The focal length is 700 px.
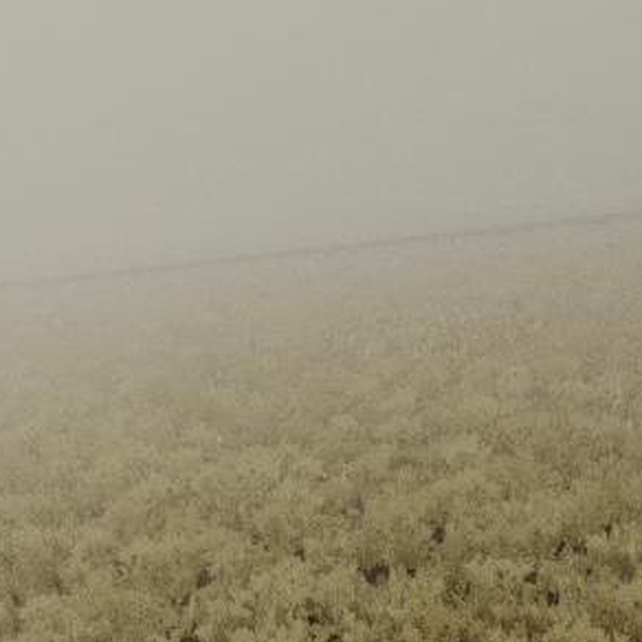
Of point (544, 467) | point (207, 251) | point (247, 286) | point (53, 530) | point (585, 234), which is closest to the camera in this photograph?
point (53, 530)

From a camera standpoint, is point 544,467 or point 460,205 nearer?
point 544,467

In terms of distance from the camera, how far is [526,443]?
8502 millimetres

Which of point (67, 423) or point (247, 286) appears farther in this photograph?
point (247, 286)

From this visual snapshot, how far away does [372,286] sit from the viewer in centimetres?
2200

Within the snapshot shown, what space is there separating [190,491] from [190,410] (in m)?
2.99

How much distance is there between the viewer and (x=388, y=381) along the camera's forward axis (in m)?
12.5

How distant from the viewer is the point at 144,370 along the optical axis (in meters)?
13.2

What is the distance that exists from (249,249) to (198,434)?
101ft

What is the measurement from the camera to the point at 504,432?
29.7 ft

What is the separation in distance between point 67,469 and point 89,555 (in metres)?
2.48

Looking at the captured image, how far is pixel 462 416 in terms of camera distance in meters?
8.86

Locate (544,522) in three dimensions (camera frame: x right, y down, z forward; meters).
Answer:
(2.06, 1.91, 6.58)

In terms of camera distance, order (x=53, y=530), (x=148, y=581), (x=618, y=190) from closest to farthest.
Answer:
(x=148, y=581) → (x=53, y=530) → (x=618, y=190)

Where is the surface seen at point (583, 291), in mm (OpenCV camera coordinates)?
(6021, -578, 16997)

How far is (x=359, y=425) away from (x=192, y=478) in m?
2.51

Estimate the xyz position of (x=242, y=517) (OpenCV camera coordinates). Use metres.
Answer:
(-0.91, 2.28, 7.82)

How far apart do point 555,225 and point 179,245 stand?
96.2ft

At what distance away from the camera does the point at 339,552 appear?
6.80 metres

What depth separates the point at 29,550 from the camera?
258 inches

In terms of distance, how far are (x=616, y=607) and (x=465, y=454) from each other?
303 cm

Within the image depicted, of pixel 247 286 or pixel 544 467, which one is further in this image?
pixel 247 286

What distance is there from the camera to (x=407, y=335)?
15125 millimetres
